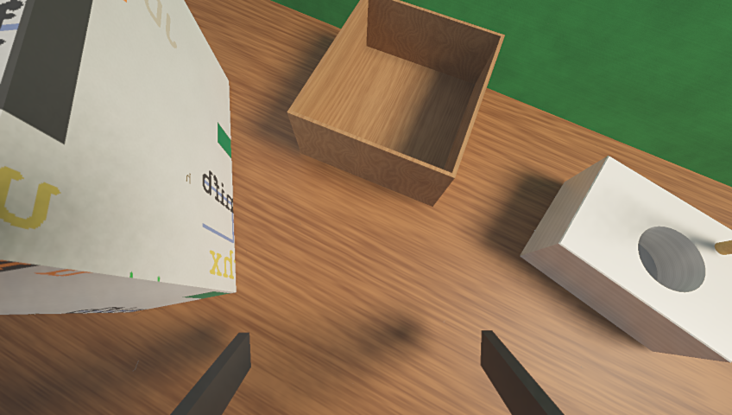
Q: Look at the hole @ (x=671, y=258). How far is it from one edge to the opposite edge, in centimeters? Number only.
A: 3.1
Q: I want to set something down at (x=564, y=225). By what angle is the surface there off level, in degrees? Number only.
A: 89
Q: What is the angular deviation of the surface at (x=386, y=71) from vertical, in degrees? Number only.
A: 90
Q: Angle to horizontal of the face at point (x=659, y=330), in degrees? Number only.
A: 90
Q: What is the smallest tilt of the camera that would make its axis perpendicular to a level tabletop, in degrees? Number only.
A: 20
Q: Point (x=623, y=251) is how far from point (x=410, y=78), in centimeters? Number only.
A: 16.1
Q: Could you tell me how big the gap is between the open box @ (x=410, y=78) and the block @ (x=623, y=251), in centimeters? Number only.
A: 5.7
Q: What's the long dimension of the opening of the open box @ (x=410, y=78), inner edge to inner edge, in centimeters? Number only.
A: 10.0
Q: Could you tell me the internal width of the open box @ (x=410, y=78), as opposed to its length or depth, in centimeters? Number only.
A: 8.6
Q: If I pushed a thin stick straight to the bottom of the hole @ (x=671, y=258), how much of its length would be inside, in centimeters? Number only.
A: 2.2
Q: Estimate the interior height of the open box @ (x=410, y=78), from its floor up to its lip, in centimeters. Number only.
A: 3.8
